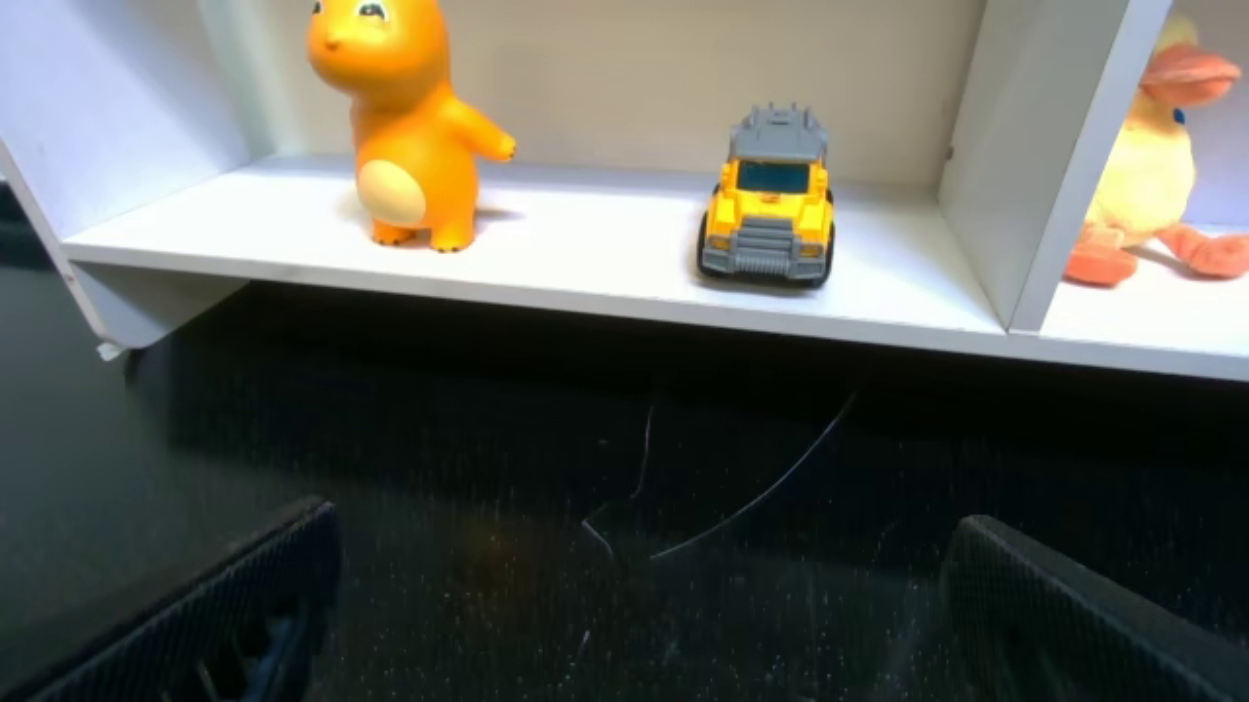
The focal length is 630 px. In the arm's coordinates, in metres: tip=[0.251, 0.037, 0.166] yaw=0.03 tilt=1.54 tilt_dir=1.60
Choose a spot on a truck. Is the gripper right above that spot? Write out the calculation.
Truck: pixel (775, 195)
Where the gripper would land: below the image
Gap right in the image ≈ 0.061 m
Gap up in the image ≈ 0.221 m
Image right, in the arm's axes = (cos(yaw), sin(yaw)) = (cos(0.03), sin(0.03)) = (1.000, 0.030)
Image up, in the arm's axes = (-sin(yaw), cos(yaw)) = (-0.030, 1.000)
Move = gap right * image right + gap up * image up = 0.061 * (1.000, 0.030) + 0.221 * (-0.030, 1.000) = (0.054, 0.223) m
New position = tip + move = (0.251, 0.037) + (0.054, 0.223) = (0.305, 0.260) m
Distance to move = sqrt(0.054^2 + 0.223^2) = 0.229 m
Lined up (within 0.02 m)? 0.229 >= 0.02, so no
